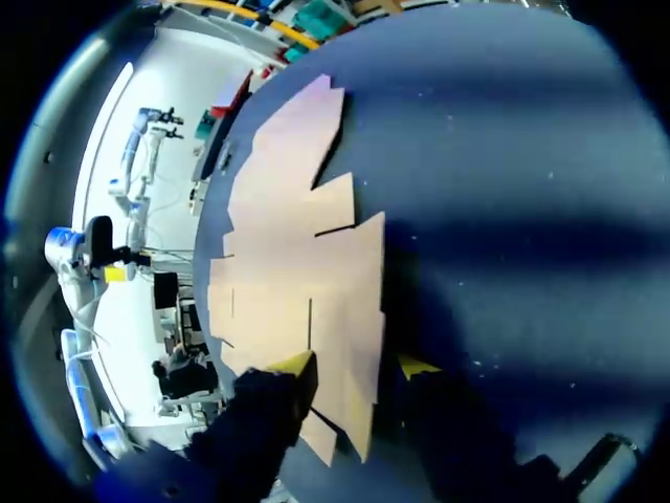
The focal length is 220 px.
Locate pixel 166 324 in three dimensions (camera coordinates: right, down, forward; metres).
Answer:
(-2.543, 0.767, 2.178)

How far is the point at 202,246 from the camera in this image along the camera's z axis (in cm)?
52.5

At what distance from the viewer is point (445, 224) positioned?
0.104 m

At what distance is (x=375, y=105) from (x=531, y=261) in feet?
0.523

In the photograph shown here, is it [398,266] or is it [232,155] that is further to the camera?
[232,155]

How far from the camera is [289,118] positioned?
0.768ft

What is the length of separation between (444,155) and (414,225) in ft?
0.152

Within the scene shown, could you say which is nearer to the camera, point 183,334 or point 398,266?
point 398,266

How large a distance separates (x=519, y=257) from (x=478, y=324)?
3.7 cm

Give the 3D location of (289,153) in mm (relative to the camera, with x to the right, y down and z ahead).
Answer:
(-68, -129, 215)

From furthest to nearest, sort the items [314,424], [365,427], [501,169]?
[314,424]
[365,427]
[501,169]

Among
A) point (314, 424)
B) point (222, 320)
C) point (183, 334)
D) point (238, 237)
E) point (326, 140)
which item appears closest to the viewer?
point (314, 424)

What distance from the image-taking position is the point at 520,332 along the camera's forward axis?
74 mm

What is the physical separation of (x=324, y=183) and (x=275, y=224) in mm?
73

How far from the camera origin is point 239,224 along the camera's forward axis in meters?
0.291

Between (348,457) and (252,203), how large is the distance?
304 millimetres

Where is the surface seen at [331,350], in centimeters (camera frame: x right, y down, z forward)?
(-1.3, 5.7, 14.5)

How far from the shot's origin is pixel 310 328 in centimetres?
16.2

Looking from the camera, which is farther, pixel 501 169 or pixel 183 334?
pixel 183 334

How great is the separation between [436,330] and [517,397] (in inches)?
2.29

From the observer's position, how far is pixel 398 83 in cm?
12.8

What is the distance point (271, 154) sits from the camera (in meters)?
0.249

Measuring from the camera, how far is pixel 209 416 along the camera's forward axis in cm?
236.6
